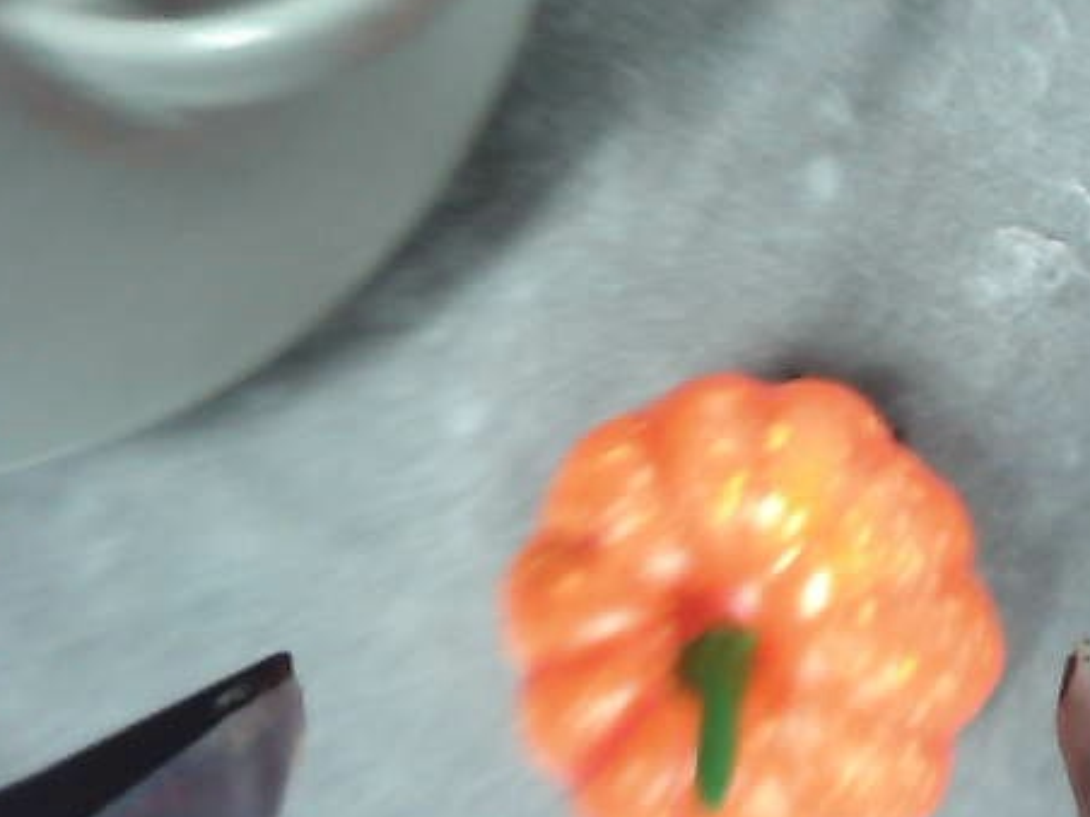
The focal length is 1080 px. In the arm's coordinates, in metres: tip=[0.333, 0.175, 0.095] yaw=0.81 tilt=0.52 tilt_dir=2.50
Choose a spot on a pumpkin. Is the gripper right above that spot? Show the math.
Pumpkin: pixel (756, 625)
Where the gripper would land: (695, 674)
Error right in the image ≈ 0.009 m
Error up in the image ≈ 0.008 m
Image right, in the arm's axes = (cos(yaw), sin(yaw)) = (cos(0.81), sin(0.81)) = (0.689, 0.724)
Image up, in the arm's axes = (-sin(yaw), cos(yaw)) = (-0.724, 0.689)
Move = error right × image right + error up × image up = 0.009 × (0.689, 0.724) + 0.008 × (-0.724, 0.689) = (0.000, 0.012) m
Target = tip + move = (0.333, 0.175) + (0.000, 0.012) = (0.333, 0.187) m
Length of the move = √(0.000² + 0.012²) = 0.012 m
Lined up (within 0.02 m)? 0.012 < 0.02, so yes
